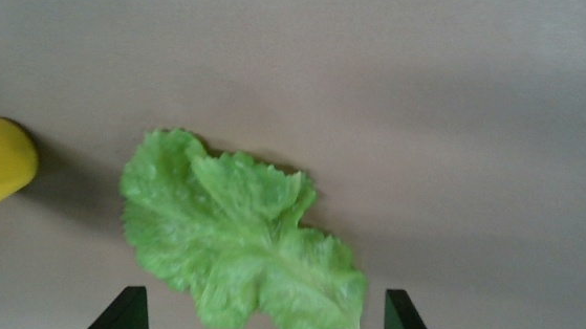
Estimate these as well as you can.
Q: in camera coordinates (x right, y down, z forward), what is the position of the lettuce? use centimeters.
A: (-4.9, 4.2, 23.4)
